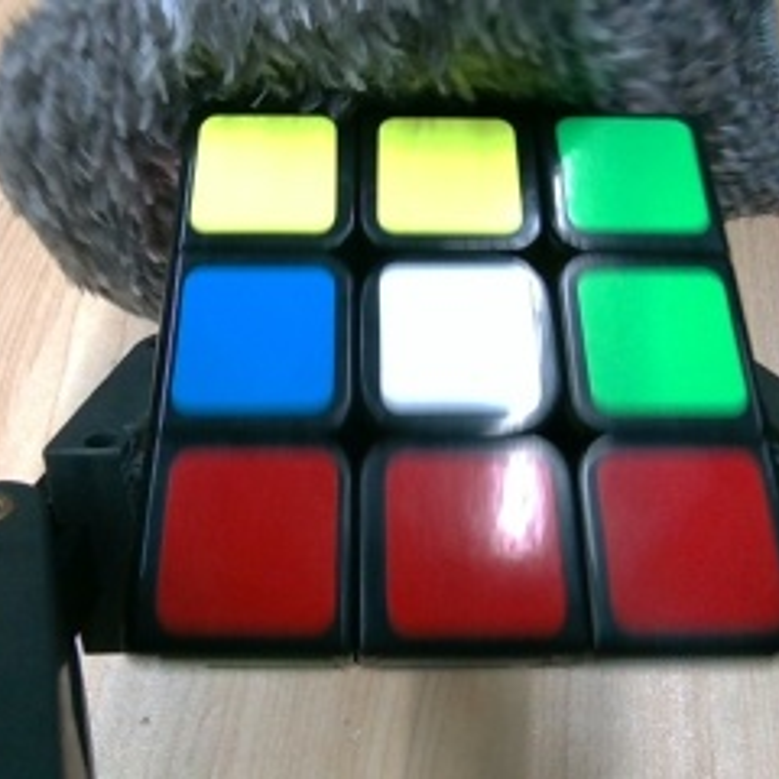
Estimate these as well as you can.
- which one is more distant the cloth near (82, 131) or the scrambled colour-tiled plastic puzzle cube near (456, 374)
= cloth
